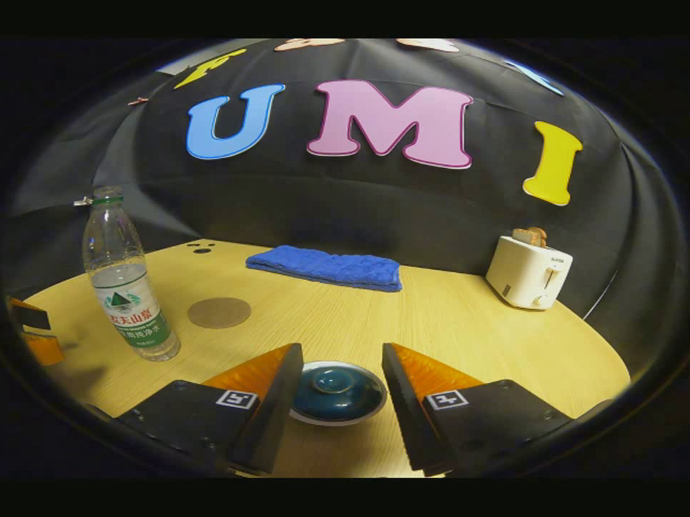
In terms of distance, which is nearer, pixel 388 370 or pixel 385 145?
pixel 388 370

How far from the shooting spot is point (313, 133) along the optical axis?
1.688ft

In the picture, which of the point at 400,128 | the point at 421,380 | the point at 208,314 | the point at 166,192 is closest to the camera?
the point at 421,380

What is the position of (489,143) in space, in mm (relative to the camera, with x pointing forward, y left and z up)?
(446, -378, 343)

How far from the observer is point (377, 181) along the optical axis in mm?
557

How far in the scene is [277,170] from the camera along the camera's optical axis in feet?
1.884

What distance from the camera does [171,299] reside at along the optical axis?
31.5 centimetres

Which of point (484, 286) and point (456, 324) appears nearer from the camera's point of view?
point (456, 324)

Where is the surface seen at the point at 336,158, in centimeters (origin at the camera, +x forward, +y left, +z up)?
(54.2, 2.3, 29.2)

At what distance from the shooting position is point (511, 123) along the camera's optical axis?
1.311 ft

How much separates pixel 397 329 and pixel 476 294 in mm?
287

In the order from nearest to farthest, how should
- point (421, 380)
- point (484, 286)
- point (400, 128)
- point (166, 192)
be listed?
point (421, 380) → point (400, 128) → point (484, 286) → point (166, 192)

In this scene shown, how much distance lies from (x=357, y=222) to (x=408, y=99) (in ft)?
1.349

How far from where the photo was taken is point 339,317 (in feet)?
1.149

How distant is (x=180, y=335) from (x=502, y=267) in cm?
72.0

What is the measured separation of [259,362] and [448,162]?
60.1 centimetres

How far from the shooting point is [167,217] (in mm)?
640

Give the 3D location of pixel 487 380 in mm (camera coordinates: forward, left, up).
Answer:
(208, -177, -169)

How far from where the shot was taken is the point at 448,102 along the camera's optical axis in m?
0.419

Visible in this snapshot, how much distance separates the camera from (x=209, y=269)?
18.09 inches

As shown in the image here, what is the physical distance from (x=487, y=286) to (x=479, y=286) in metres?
0.034

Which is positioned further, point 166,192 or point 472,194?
point 166,192

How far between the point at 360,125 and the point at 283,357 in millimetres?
584
